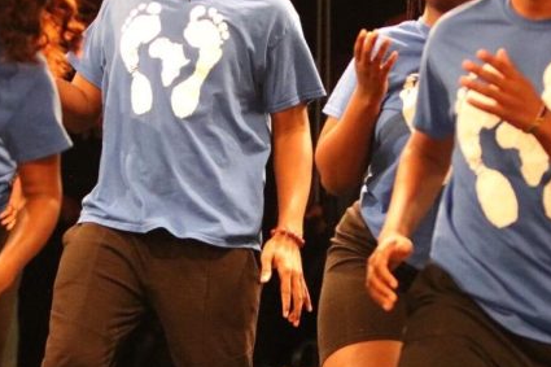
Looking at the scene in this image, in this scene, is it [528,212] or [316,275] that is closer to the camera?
[528,212]

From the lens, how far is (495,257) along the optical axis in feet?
10.2

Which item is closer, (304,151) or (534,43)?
(534,43)

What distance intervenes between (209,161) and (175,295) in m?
0.37

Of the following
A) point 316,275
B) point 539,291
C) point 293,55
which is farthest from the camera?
point 316,275

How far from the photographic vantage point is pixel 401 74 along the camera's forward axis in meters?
4.07

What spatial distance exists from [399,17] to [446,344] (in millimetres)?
3573

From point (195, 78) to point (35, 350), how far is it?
327 cm

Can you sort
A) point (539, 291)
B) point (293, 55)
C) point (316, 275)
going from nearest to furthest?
point (539, 291) → point (293, 55) → point (316, 275)

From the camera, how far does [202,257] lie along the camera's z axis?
13.8 feet

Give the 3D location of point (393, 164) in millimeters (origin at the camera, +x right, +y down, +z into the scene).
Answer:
(300, -50, 3948)

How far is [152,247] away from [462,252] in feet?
4.12

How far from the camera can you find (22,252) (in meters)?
3.34

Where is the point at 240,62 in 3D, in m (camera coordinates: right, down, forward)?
(-0.10, -0.33, 4.28)

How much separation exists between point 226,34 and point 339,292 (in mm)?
834

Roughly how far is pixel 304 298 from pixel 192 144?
0.51m

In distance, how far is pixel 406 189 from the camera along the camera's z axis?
335cm

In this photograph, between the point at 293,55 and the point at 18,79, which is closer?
the point at 18,79

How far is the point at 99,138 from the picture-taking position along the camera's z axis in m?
6.79

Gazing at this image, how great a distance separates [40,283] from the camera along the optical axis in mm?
7194

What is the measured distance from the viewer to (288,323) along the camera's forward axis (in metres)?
6.29

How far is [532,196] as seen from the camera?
10.2 ft

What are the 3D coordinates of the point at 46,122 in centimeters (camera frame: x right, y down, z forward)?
(-50, -13, 336)
